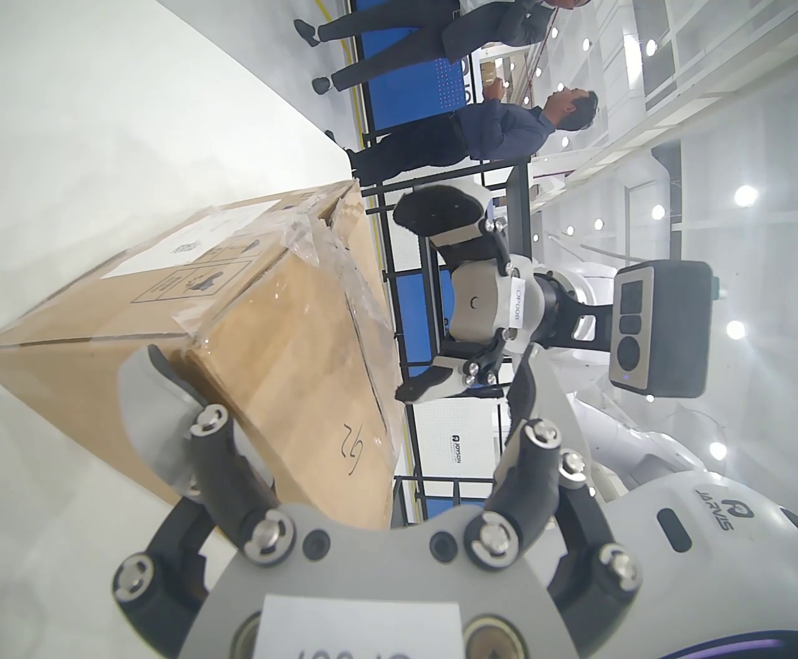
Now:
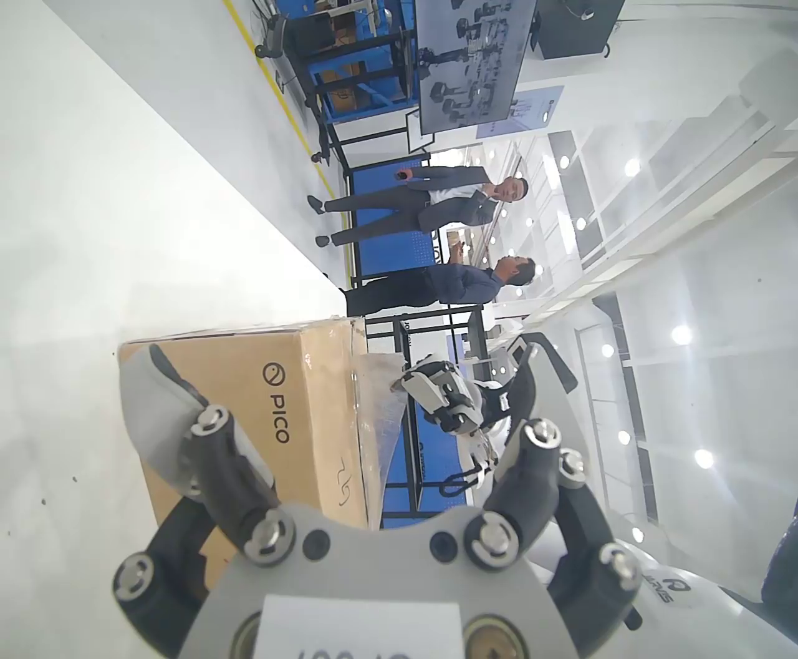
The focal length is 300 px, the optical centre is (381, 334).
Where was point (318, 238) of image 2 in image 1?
[315, 82]
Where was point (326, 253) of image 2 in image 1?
[327, 102]
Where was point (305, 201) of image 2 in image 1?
[293, 29]
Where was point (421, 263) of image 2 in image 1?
[448, 105]
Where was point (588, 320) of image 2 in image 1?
[643, 175]
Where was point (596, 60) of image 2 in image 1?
out of view
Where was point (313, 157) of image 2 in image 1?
out of view
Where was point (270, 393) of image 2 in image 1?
hidden
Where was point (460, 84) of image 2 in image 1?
out of view
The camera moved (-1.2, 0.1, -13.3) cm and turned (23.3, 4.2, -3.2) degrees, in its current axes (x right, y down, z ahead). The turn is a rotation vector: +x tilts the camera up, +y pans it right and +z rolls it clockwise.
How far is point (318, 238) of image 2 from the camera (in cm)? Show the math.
In image 1: (315, 82)
Lens distortion: too large to triangulate
Estimated depth ≈ 262.1 cm
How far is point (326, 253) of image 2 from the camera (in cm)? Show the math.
In image 1: (327, 102)
Lens distortion: too large to triangulate
Estimated depth ≈ 284.5 cm
